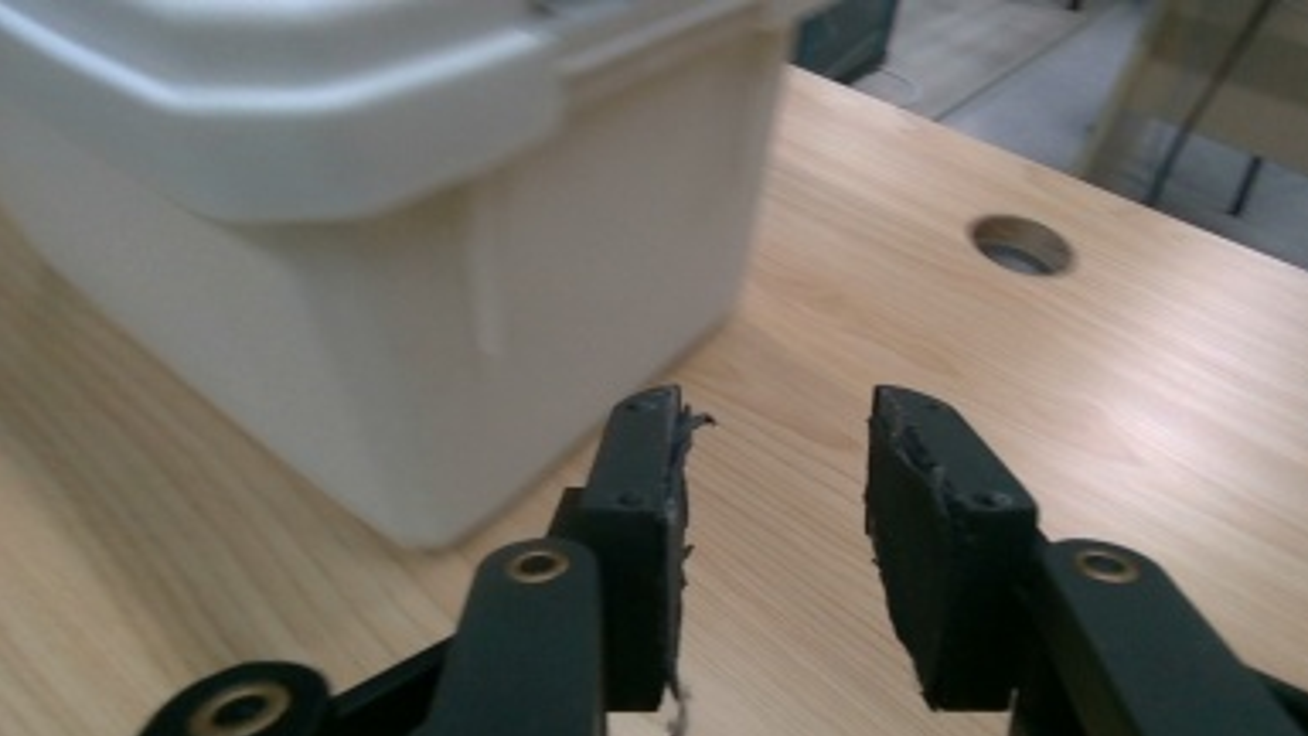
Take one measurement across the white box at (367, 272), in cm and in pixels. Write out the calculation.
Real size ≈ 21.7 cm
Endpoints: (66, 272), (740, 272)
Size in the image = 740 − 66 = 674 px
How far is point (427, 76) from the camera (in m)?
0.11
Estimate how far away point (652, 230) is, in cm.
19.5
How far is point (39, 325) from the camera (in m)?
0.24
